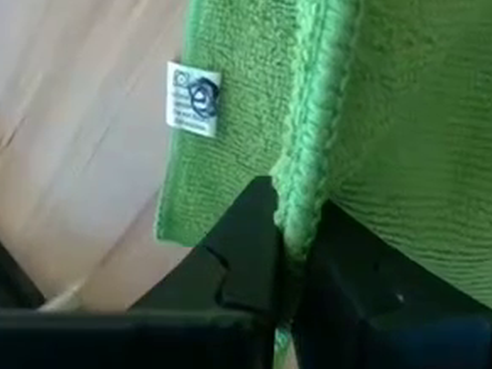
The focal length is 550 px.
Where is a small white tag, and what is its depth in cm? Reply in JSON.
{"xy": [193, 85], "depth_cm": 17.0}
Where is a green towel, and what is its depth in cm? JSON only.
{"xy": [482, 14], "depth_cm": 11.7}
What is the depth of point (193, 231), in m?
0.182
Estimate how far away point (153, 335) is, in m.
0.035
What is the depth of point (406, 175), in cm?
13.3
